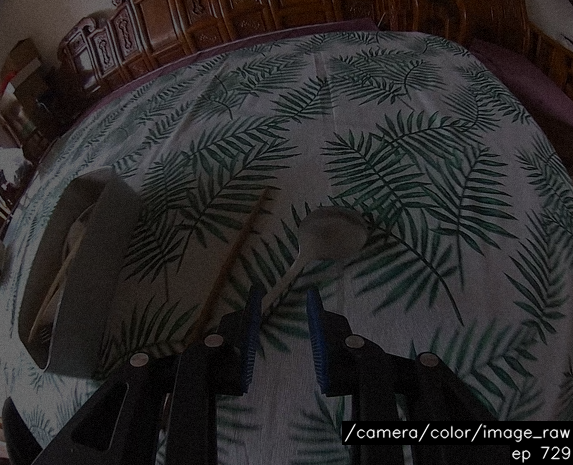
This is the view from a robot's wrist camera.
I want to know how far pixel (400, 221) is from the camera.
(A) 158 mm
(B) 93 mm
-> (A) 158 mm
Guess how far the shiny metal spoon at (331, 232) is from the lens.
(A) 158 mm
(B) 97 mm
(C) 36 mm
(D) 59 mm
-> (A) 158 mm
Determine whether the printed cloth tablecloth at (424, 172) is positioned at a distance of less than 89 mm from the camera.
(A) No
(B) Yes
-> (A) No
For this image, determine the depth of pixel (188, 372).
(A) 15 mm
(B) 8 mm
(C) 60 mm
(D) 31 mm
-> (C) 60 mm
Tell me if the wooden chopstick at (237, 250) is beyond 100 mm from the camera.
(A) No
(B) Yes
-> (B) Yes
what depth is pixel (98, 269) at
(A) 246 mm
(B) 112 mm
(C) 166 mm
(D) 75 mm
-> (C) 166 mm
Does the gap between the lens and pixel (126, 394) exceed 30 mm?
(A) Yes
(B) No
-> (A) Yes
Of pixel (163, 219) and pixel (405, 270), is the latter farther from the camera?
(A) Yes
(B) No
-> (B) No
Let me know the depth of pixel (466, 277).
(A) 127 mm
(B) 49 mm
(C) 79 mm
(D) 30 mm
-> (A) 127 mm
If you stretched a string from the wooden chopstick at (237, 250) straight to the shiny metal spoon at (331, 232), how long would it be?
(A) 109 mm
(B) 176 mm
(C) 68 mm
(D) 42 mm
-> (C) 68 mm
